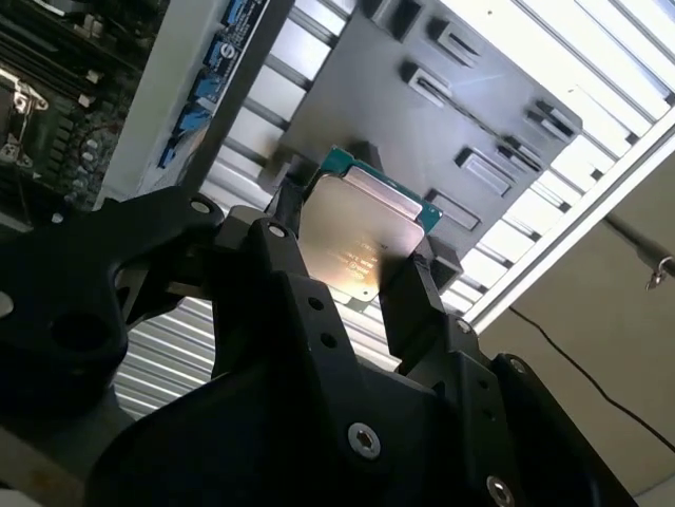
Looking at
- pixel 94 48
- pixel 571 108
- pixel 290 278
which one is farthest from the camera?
pixel 571 108

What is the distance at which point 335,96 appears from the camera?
34.8 centimetres

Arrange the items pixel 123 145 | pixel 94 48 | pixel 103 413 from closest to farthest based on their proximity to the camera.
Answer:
1. pixel 103 413
2. pixel 123 145
3. pixel 94 48

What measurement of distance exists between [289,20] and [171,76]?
0.580ft

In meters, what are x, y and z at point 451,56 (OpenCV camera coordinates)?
(0.092, -0.156, 0.329)

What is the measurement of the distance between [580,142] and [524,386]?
1.152 feet

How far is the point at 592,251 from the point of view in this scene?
4.549 feet

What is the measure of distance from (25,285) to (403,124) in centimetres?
33.5

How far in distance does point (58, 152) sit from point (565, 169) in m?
0.452

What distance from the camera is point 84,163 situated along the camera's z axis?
355 millimetres

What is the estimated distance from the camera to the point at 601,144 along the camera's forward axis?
379 mm

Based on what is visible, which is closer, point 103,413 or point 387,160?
point 103,413

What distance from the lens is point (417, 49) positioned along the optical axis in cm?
32.9

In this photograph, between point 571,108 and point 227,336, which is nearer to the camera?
point 227,336

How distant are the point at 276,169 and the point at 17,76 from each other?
0.211 metres

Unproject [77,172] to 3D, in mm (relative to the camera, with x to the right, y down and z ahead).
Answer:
(-226, -70, 360)

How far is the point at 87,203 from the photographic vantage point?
1.233ft

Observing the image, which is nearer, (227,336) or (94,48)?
(227,336)

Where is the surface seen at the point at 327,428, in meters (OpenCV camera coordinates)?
(-0.001, 0.026, 0.061)

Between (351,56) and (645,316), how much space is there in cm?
170.8

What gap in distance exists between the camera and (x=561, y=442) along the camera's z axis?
0.090m

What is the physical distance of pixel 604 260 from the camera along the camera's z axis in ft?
4.610

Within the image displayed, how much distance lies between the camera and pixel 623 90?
0.355 m
